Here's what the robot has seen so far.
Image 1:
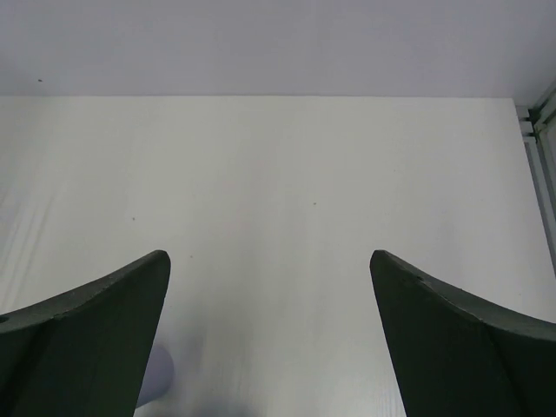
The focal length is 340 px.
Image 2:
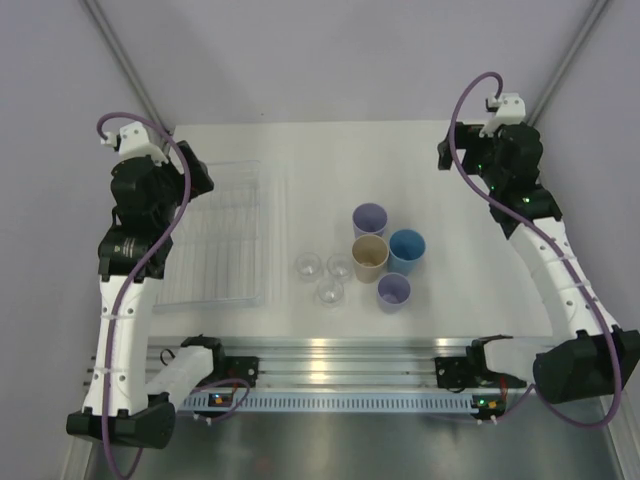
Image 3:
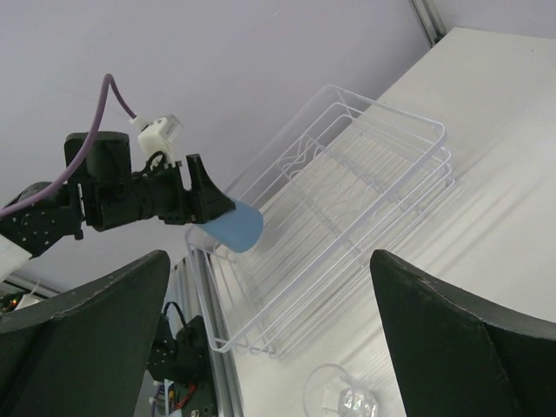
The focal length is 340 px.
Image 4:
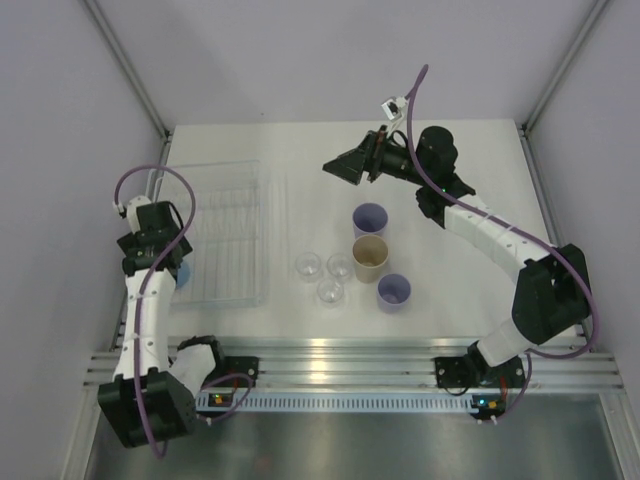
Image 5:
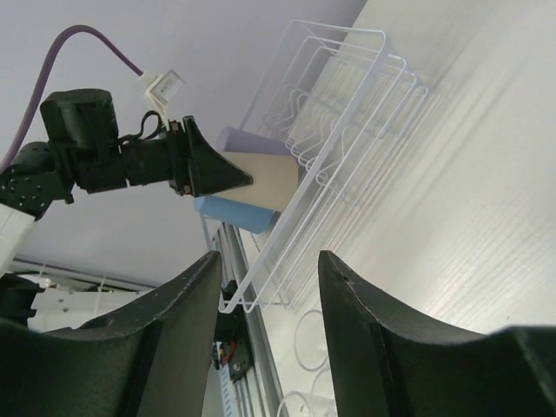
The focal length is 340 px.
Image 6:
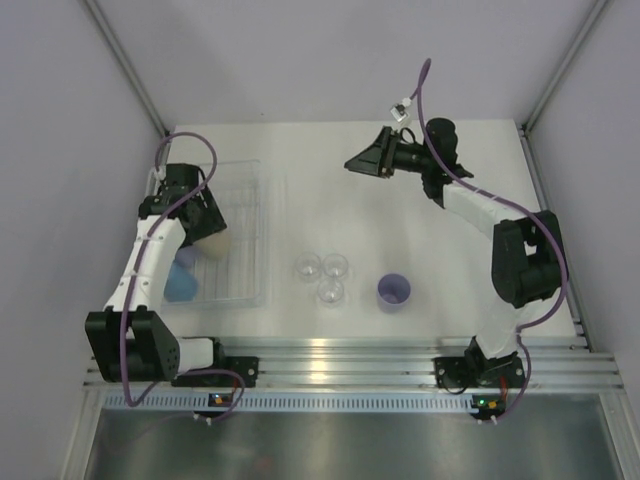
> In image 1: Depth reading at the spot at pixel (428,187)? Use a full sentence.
As far as I can tell, the spot at pixel (428,187) is 483 millimeters from the camera.
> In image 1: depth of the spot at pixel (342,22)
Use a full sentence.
As far as I can tell, the spot at pixel (342,22) is 446 millimeters from the camera.
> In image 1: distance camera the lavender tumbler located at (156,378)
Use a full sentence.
Seen from the camera, the lavender tumbler located at (156,378) lies at a depth of 368 millimeters.
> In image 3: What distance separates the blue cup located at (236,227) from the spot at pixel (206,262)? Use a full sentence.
Between the blue cup located at (236,227) and the spot at pixel (206,262), the distance is 249 millimeters.
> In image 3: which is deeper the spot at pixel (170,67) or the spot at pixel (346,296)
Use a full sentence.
Given the spot at pixel (170,67) and the spot at pixel (346,296), the farther one from the lens is the spot at pixel (170,67).
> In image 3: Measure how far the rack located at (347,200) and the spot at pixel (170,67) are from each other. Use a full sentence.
From the rack located at (347,200) to the spot at pixel (170,67) it is 404 millimeters.
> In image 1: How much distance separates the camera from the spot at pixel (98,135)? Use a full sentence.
Relative to the camera, the spot at pixel (98,135) sits at a depth of 584 millimeters.
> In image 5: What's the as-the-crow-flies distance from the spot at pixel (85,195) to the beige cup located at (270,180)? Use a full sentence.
In the real scene, the spot at pixel (85,195) and the beige cup located at (270,180) are separated by 504 millimeters, point to point.
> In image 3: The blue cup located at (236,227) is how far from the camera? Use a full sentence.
From the lens, the blue cup located at (236,227) is about 572 millimeters away.
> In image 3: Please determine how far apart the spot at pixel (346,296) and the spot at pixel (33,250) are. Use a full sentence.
Measured point to point, the spot at pixel (346,296) and the spot at pixel (33,250) are 398 millimeters apart.
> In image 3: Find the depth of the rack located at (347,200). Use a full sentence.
From the lens, the rack located at (347,200) is about 598 millimeters away.
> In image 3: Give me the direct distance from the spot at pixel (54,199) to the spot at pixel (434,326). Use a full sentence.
The actual distance between the spot at pixel (54,199) and the spot at pixel (434,326) is close to 410 millimeters.
